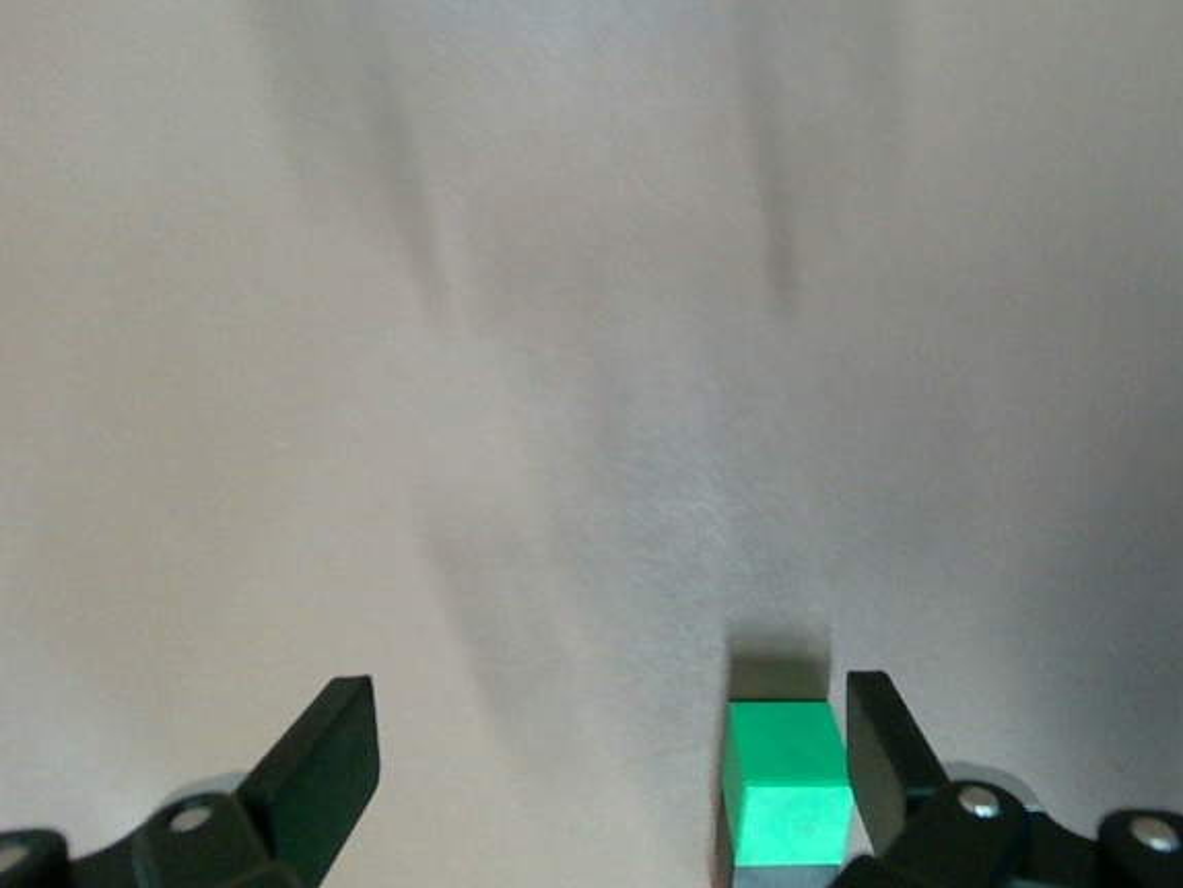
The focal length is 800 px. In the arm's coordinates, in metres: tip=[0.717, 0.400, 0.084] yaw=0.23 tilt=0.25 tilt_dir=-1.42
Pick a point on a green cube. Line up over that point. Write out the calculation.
Green cube: pixel (786, 759)
Going straight down, the gripper lands at: (630, 500)
Gap right in the picture ≈ 0.046 m
Gap up in the picture ≈ -0.072 m
Picture right, in the arm's axes = (cos(yaw), sin(yaw)) = (cos(0.23), sin(0.23)) = (0.974, 0.228)
Picture up, in the arm's axes = (-sin(yaw), cos(yaw)) = (-0.228, 0.974)
Move = gap right · picture right + gap up · picture up = 0.046 · (0.974, 0.228) + (-0.072) · (-0.228, 0.974) = (0.061, -0.060) m
Target = tip + move = (0.717, 0.400) + (0.061, -0.060) = (0.778, 0.340) m
Length of the move = √(0.061² + (-0.060)²) = 0.086 m
Lined up before the move (within 0.02 m)? 0.086 ≥ 0.02, so no
